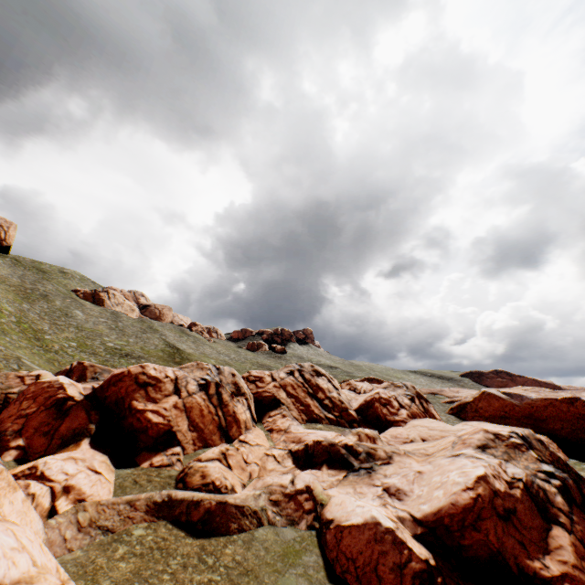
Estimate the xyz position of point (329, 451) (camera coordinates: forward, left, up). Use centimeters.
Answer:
(2441, -309, -1323)

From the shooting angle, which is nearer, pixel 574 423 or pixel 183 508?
pixel 183 508

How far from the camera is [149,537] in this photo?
48.8ft

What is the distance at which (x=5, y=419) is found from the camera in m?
21.3

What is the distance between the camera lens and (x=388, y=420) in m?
38.3

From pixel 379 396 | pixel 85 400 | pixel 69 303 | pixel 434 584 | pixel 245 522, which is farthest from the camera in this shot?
pixel 69 303

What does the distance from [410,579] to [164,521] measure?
500 inches

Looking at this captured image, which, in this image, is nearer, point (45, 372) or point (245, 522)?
point (245, 522)

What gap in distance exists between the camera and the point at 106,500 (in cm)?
1602

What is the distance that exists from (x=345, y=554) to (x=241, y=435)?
1574 cm

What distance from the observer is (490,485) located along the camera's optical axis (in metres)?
15.8

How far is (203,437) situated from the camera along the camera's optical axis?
84.2 feet

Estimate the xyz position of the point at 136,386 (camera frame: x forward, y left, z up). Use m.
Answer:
(25.08, 13.36, -8.03)

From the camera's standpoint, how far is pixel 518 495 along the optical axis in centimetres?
1623

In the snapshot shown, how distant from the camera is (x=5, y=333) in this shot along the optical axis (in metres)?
38.4

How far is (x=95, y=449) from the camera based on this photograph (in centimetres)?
2088

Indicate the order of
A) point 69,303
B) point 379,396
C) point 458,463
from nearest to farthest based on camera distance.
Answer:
point 458,463 < point 379,396 < point 69,303

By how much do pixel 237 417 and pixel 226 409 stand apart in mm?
1473

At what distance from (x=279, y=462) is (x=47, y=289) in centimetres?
7348

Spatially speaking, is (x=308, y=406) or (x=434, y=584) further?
(x=308, y=406)

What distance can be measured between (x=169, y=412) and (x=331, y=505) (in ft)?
47.8

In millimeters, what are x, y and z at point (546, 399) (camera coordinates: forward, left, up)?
(44188, -38319, -16225)

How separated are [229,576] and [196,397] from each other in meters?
15.5
